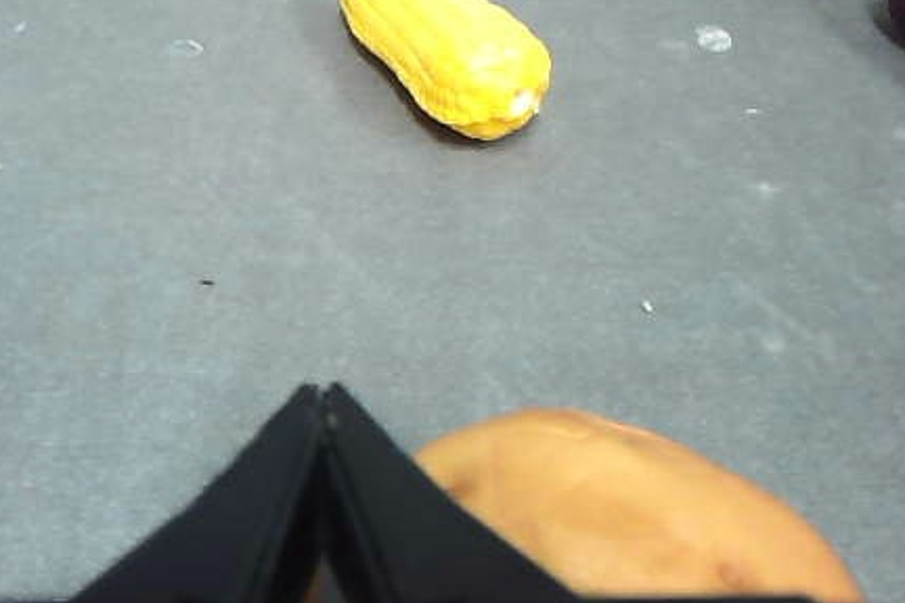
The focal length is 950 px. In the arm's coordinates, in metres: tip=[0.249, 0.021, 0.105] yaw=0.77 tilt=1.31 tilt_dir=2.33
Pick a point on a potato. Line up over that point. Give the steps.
Potato: at (619, 505)
Going straight down, the gripper lands: below the image
Offset right in the image ≈ 0.043 m
Offset up in the image ≈ 0.006 m
Image right, in the arm's axes = (cos(yaw), sin(yaw)) = (cos(0.77), sin(0.77)) = (0.718, 0.696)
Image up, in the arm's axes = (-sin(yaw), cos(yaw)) = (-0.696, 0.718)
Move = offset right * image right + offset up * image up = 0.043 * (0.718, 0.696) + 0.006 * (-0.696, 0.718) = (0.027, 0.034) m
Goal = tip + move = (0.249, 0.021) + (0.027, 0.034) = (0.276, 0.055) m
Distance to move = sqrt(0.027^2 + 0.034^2) = 0.043 m
Lined up before the move (within 0.02 m)? 0.043 >= 0.02, so no
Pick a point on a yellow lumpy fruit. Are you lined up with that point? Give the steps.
Yellow lumpy fruit: at (449, 38)
Going straight down, the gripper lands: below the image
Offset right in the image ≈ 0.047 m
Offset up in the image ≈ 0.233 m
Image right, in the arm's axes = (cos(yaw), sin(yaw)) = (cos(0.77), sin(0.77)) = (0.718, 0.696)
Image up, in the arm's axes = (-sin(yaw), cos(yaw)) = (-0.696, 0.718)
Move = offset right * image right + offset up * image up = 0.047 * (0.718, 0.696) + 0.233 * (-0.696, 0.718) = (-0.128, 0.200) m
Goal = tip + move = (0.249, 0.021) + (-0.128, 0.200) = (0.121, 0.221) m
Distance to move = sqrt((-0.128)^2 + 0.200^2) = 0.237 m
Lined up (within 0.02 m)? 0.237 >= 0.02, so no
